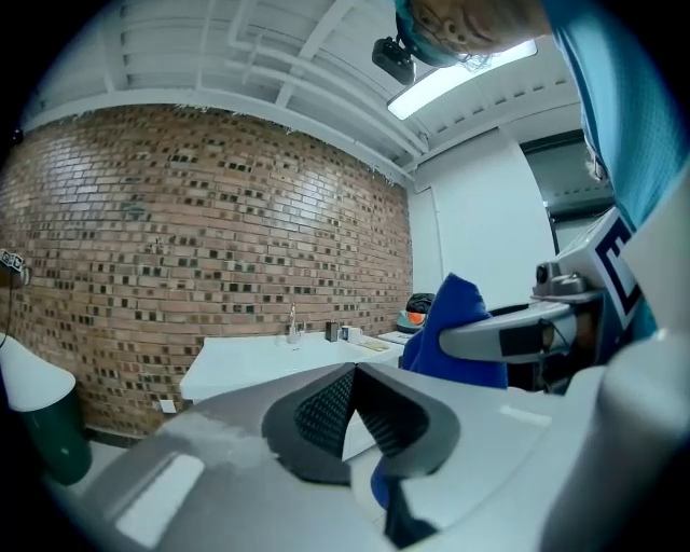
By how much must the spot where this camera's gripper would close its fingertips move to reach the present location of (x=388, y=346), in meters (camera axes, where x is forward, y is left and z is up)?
(0.747, -0.203, -0.319)

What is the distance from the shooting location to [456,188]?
1.435 metres

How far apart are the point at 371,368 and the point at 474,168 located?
213.6 centimetres

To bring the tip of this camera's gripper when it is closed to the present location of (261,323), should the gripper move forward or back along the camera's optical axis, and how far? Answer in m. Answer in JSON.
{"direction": "forward", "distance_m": 0.782}

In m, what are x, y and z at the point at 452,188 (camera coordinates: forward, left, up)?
(1.470, -1.109, 1.006)

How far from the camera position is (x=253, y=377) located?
1.557 ft

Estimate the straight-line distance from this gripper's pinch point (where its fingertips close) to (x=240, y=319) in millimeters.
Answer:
979

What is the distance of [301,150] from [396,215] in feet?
3.823

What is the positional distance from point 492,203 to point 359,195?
129.2cm

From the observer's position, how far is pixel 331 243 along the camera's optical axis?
122.0 centimetres

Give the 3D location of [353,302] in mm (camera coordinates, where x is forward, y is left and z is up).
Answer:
(1291, -19, -181)

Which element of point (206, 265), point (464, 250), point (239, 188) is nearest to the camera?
point (206, 265)

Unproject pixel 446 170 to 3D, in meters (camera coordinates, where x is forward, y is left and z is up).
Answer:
(1.508, -1.109, 1.262)

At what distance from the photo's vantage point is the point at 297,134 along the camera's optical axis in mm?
1100

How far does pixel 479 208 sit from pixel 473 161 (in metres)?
0.585

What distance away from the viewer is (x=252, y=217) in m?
0.900

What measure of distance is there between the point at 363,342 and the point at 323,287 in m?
0.469

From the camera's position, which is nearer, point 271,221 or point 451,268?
point 271,221

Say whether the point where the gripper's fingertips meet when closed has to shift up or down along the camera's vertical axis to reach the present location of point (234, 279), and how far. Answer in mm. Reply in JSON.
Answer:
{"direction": "up", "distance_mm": 54}

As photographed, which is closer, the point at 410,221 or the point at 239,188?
the point at 239,188

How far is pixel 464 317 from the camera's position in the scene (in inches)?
4.11

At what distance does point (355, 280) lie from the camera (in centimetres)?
132.0

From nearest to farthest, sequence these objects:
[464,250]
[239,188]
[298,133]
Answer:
1. [239,188]
2. [298,133]
3. [464,250]

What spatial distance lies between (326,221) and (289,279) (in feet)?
1.749

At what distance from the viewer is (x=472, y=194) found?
4.301 feet

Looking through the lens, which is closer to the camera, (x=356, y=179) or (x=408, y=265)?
(x=356, y=179)

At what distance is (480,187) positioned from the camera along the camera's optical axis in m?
1.246
